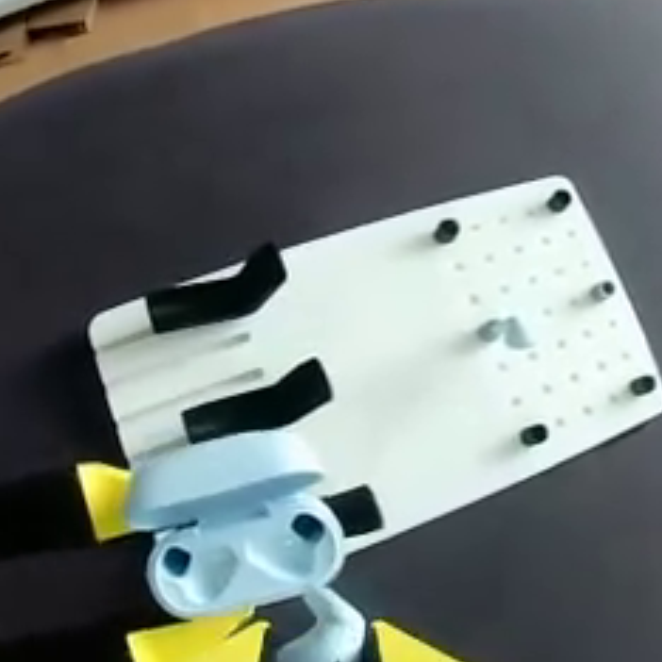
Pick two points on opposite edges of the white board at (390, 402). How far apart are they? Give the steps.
Actual span ≈ 15.7 cm
Opposite edges: (328, 238), (434, 516)
Span in pixels = √((434 - 328)² + (516 - 238)²) = 298 px
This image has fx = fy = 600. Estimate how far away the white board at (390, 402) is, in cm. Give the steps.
Depth = focal length · actual span / span in pixels = 600 · 15.7 / 298 = 31.6 cm
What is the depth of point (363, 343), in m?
0.307
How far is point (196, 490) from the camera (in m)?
0.131
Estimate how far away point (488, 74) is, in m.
0.352
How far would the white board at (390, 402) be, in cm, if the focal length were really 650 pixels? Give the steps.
Depth = focal length · actual span / span in pixels = 650 · 15.7 / 298 = 34.2 cm
